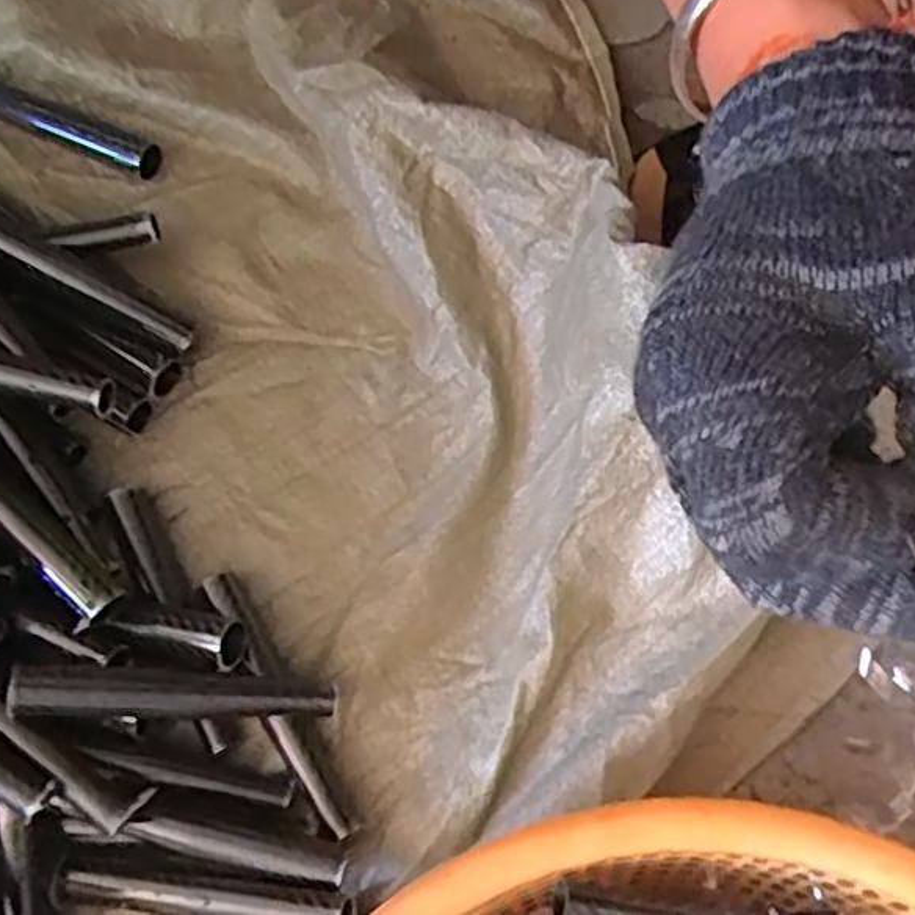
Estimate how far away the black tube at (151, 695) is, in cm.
45.2
